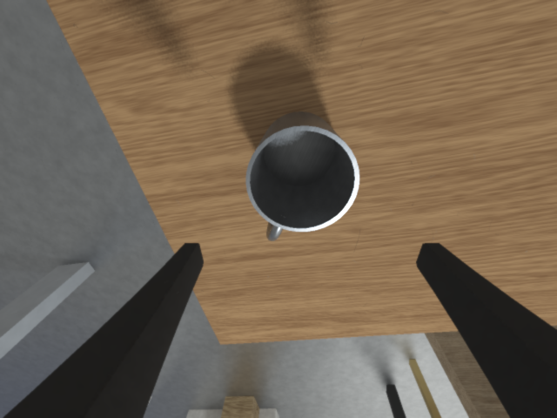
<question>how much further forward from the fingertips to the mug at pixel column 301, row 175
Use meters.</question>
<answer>0.152 m.</answer>
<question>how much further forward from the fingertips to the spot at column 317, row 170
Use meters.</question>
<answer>0.152 m.</answer>
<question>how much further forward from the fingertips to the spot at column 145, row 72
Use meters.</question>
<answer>0.162 m.</answer>
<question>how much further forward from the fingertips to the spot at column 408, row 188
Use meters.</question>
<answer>0.153 m.</answer>
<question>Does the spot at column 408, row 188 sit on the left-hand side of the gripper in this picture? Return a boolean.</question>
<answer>False</answer>
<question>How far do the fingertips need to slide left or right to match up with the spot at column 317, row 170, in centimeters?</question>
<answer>Right: 2.3 cm.</answer>
